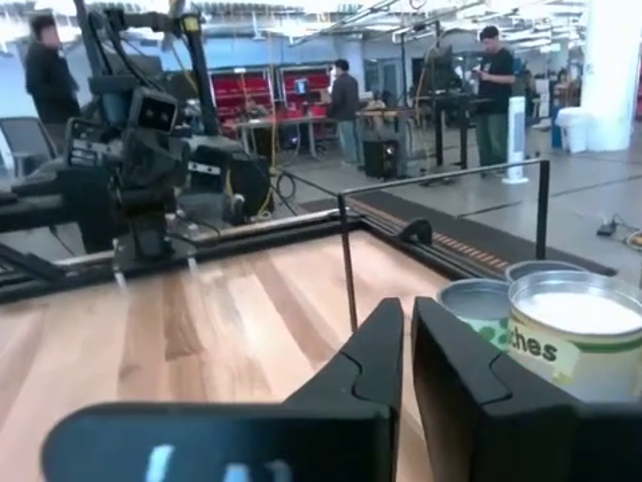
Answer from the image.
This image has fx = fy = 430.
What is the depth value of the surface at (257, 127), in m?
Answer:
5.194
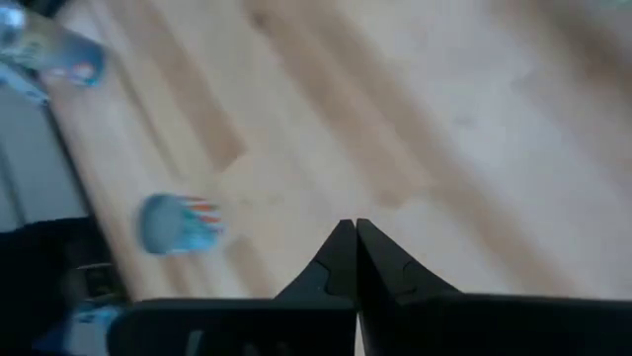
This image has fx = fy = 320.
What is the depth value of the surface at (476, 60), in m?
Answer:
0.281
